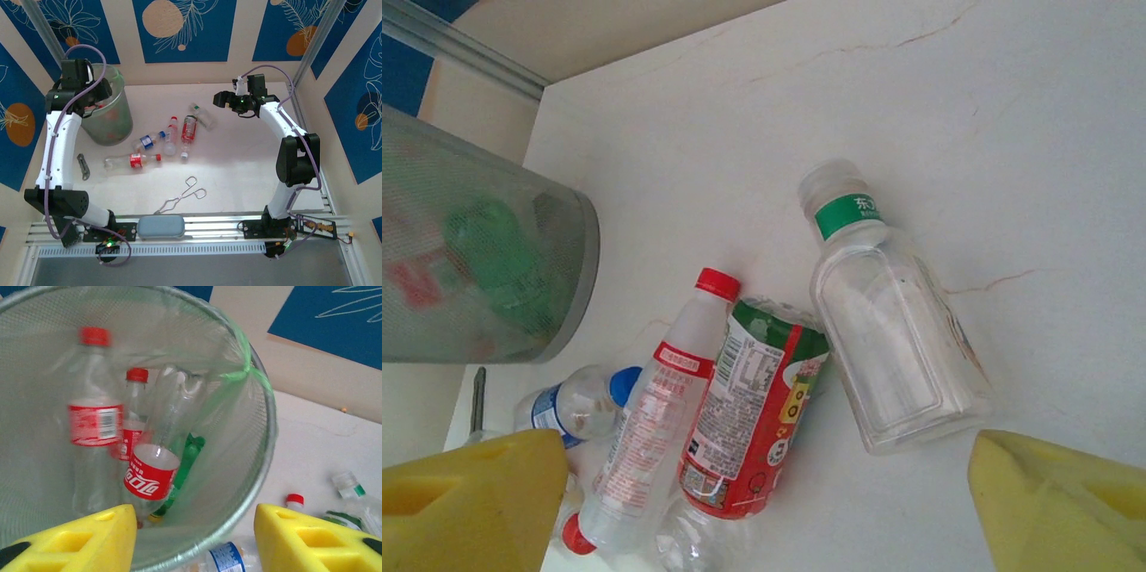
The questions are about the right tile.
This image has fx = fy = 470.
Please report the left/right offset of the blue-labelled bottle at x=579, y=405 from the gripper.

Probably 15 centimeters to the left.

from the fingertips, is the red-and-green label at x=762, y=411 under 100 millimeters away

no

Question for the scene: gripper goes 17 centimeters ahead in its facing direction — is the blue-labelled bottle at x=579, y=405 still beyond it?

yes

